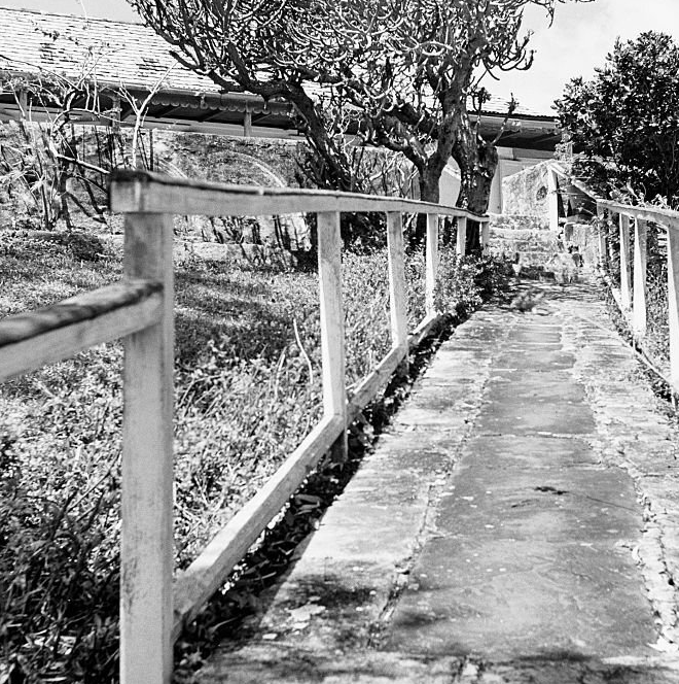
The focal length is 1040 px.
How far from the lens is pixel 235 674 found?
220 cm

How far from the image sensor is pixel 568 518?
127 inches

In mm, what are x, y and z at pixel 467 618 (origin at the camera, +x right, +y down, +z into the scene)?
(303, 650, 2487)

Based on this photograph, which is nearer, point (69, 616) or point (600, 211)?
point (69, 616)

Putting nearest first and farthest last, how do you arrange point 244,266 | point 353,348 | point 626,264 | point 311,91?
1. point 353,348
2. point 626,264
3. point 244,266
4. point 311,91

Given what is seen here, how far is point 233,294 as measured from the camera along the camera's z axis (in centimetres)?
993

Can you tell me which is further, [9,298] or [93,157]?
[93,157]

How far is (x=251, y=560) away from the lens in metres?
2.95

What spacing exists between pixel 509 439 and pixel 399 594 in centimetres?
184

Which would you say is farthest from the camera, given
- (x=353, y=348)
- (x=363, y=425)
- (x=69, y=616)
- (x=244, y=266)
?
(x=244, y=266)

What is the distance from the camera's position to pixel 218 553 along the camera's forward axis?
255 cm

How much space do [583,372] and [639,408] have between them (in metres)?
1.20

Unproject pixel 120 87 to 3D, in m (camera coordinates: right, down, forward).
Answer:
(-3.25, -3.80, 15.55)

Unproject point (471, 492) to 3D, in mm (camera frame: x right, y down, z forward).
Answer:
(452, 513, 3570)

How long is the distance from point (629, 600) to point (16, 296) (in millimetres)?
7217

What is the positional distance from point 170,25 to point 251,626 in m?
14.2

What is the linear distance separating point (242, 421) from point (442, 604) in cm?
165

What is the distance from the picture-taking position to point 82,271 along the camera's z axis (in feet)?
34.0

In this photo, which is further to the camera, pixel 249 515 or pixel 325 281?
pixel 325 281

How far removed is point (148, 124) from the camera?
18.3 m

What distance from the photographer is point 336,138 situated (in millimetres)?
15677

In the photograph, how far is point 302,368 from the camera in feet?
17.0

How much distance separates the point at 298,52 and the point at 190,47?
244 centimetres
